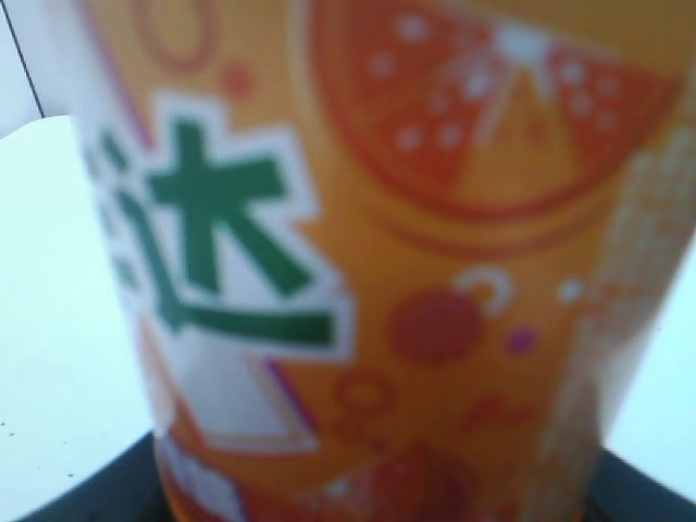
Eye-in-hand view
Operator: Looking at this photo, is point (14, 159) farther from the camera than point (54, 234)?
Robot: yep
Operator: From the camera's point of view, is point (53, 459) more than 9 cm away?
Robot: yep
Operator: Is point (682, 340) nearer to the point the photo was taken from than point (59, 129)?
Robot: yep
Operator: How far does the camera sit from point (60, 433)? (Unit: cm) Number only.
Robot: 22.5
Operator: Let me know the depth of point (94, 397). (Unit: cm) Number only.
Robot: 24.2
